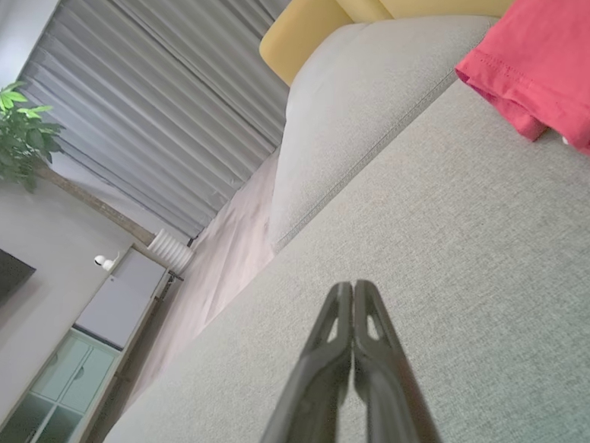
- So how far away from us is the spot at pixel [437, 334] in this picture? Give it in metres.
- About 0.18 m from the camera.
- The spot at pixel [210, 150] and the spot at pixel [553, 291]: which of them is farther from the lens?
- The spot at pixel [210, 150] is further away.
- Identify the one closer to the camera: the spot at pixel [105, 94] or the spot at pixel [458, 363].
- The spot at pixel [458, 363].
